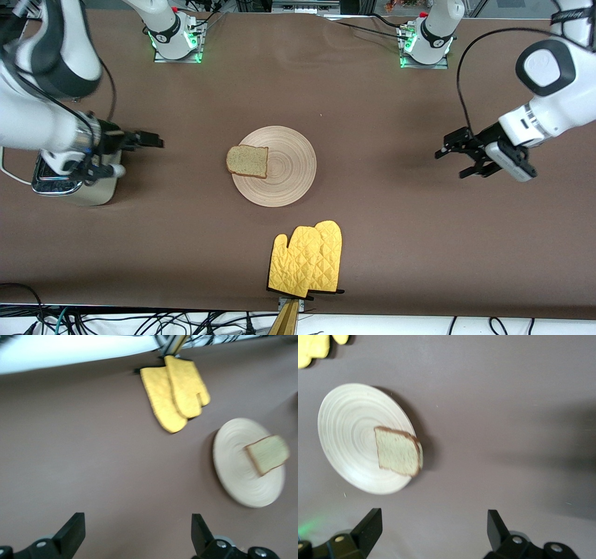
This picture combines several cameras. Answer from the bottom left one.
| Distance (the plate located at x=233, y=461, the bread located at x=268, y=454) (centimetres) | 13 |
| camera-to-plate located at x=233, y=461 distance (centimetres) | 60 |
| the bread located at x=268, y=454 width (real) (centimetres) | 11 |
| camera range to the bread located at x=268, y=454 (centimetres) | 62 |
